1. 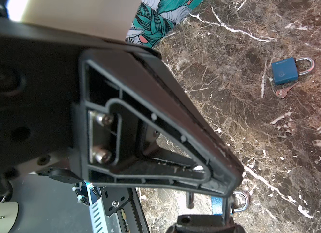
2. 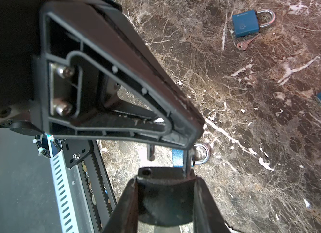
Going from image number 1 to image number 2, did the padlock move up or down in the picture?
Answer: up
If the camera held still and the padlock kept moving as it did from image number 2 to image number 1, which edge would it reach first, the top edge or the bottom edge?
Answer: the bottom edge
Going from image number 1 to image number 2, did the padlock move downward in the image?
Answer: no
